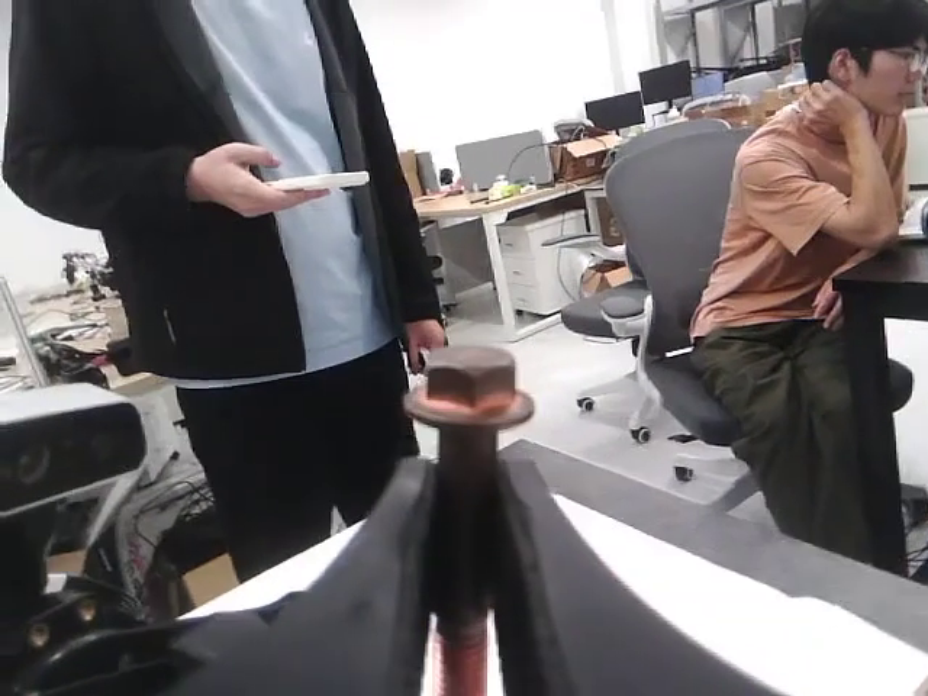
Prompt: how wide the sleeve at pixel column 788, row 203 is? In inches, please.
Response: Close to 5.5 in.

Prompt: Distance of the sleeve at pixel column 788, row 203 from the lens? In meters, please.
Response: I'd say 1.396 m.

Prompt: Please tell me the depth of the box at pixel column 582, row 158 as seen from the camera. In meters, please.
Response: 3.526 m, roughly.

